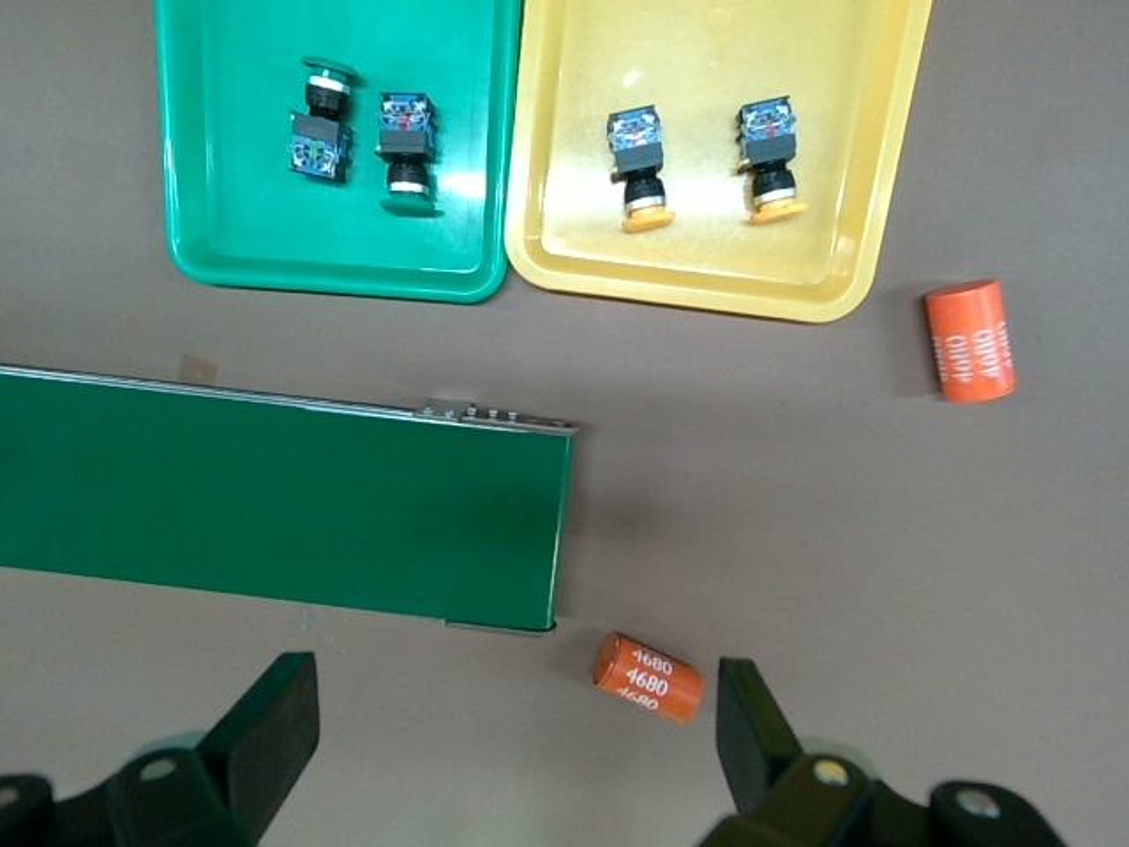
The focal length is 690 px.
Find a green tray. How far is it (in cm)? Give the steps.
Location: (249, 224)
Edges: (164, 151), (507, 151)
Size in the image = 507 - 164 = 343 px
True size ≈ 24.7 cm
Distance from the camera = focal length × true size / size in the image = 690 × 24.7 / 343 = 49.7 cm
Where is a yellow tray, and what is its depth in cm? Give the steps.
Location: (597, 57)
Edges: (516, 129), (897, 163)
Size in the image = √((897 - 516)² + (163 - 129)²) = 383 px
True size ≈ 26.5 cm
Distance from the camera = focal length × true size / size in the image = 690 × 26.5 / 383 = 47.7 cm
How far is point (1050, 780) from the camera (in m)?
0.594
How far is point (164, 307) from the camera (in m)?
0.536
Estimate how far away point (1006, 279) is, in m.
0.508
